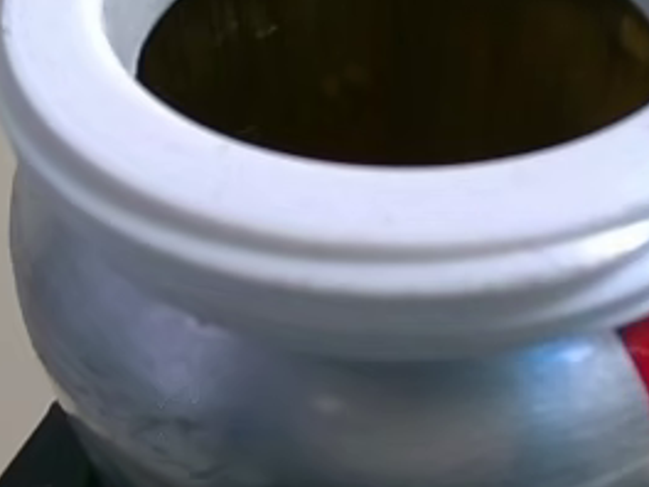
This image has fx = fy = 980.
How far away does the bottle near (x=379, y=399) sit from the point where this was shot?
58 mm
For the log: distance between the spot at (x=330, y=77) and the bottle near (x=379, y=399)?
42 mm
Where along the depth axis is the spot at (x=601, y=212), counting from the camera?
53 mm
distance from the spot at (x=318, y=443) to the spot at (x=131, y=293)?
15 mm
